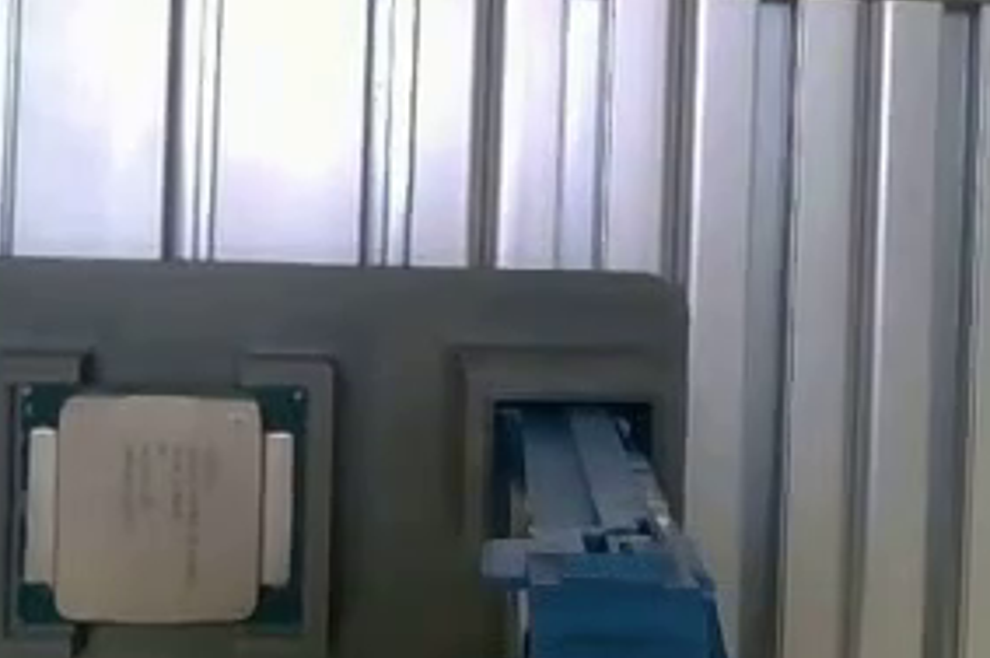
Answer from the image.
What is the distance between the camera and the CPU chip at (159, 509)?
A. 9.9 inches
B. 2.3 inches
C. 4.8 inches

A

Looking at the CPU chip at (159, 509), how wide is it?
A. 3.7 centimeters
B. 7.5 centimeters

A

